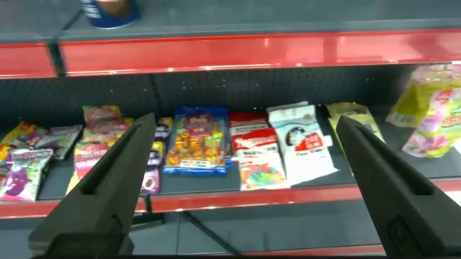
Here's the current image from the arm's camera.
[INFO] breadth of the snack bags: 11cm.
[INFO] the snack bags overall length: 16cm.
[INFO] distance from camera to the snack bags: 62cm.
